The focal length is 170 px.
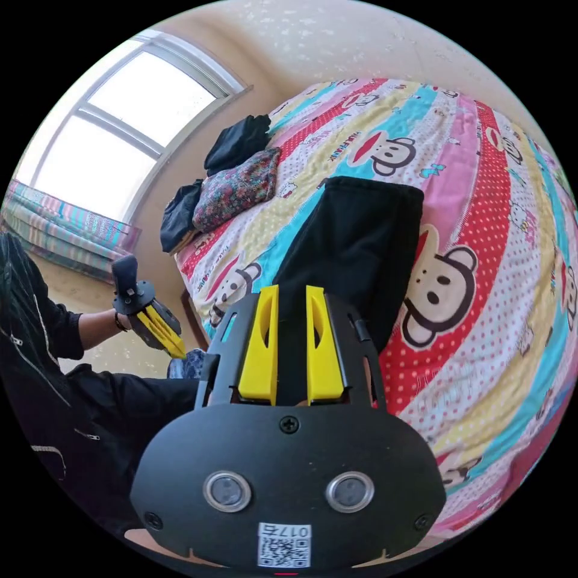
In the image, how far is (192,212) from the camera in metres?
0.493

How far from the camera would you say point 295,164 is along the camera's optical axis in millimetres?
379

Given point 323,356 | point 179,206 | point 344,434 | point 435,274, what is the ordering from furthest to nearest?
point 179,206 → point 435,274 → point 323,356 → point 344,434

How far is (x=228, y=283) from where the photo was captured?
1.191ft

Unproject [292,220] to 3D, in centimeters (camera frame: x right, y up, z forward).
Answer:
(0.6, 15.4, 33.0)

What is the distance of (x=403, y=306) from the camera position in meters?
0.200

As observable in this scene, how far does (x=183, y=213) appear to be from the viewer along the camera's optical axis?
0.488m

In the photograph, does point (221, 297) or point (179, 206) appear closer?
point (221, 297)

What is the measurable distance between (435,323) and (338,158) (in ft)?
1.283

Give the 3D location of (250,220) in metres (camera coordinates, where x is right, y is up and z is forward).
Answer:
(-0.098, 0.188, 0.396)

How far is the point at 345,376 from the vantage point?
0.210ft

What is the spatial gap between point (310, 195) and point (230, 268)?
0.795 ft

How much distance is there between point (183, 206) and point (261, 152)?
336 mm

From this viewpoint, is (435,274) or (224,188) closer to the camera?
(435,274)

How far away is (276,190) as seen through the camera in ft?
1.260

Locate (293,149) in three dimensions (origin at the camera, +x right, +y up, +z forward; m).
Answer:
(0.013, 0.451, 0.407)

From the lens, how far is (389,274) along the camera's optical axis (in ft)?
0.658

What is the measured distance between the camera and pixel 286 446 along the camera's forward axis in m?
0.038

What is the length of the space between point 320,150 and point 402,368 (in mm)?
506

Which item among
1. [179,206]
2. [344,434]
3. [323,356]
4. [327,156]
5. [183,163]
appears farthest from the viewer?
[183,163]

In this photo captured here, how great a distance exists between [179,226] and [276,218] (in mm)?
395

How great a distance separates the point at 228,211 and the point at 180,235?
8.82 inches
